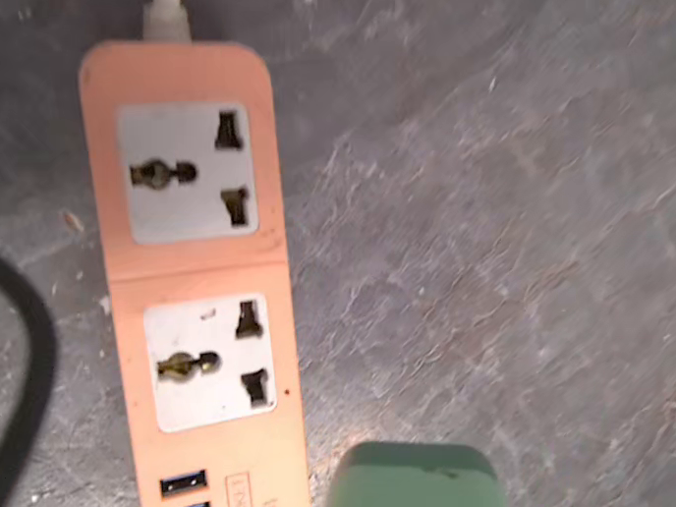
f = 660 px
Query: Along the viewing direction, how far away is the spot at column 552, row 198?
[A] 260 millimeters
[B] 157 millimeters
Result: [A]
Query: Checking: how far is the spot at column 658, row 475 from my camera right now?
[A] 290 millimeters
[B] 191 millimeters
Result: [A]
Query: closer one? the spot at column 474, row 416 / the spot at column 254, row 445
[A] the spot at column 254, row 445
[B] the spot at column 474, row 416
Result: [A]
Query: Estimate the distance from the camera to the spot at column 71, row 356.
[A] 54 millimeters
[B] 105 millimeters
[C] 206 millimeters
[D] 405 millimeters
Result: [C]
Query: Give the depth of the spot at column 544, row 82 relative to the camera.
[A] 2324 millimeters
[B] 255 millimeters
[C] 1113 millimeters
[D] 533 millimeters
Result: [B]
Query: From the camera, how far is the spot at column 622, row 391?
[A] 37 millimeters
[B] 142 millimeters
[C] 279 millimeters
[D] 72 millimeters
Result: [C]
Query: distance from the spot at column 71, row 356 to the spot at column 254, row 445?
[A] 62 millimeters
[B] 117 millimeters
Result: [A]
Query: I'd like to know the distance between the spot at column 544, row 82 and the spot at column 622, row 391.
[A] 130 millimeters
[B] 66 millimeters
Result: [A]
